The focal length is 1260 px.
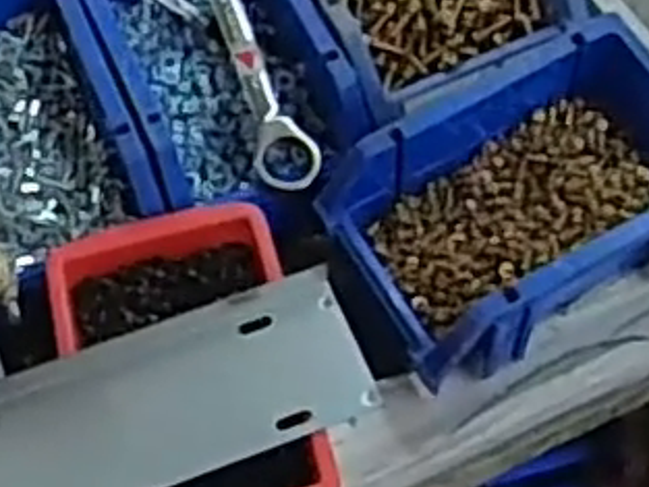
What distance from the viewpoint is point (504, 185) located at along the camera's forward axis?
0.581 m

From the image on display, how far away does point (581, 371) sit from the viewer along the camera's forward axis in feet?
1.854

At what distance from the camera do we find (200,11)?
24.78 inches

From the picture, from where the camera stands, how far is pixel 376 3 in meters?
0.613

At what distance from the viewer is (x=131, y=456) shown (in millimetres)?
490

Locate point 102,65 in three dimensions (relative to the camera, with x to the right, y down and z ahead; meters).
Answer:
(-0.104, -0.083, 0.582)

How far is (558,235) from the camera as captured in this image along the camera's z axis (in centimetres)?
56.1

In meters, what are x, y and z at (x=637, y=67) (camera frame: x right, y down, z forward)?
(0.139, -0.079, 0.565)

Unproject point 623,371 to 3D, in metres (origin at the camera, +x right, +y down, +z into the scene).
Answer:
(0.132, 0.057, 0.566)

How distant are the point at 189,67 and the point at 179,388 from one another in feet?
0.613

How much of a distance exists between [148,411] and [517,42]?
0.253 metres

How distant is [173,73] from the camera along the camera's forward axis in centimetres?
62.2

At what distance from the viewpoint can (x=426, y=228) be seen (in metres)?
0.575

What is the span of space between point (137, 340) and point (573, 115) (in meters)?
0.229

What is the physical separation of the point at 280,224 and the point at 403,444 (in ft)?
0.374

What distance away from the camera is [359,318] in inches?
21.90
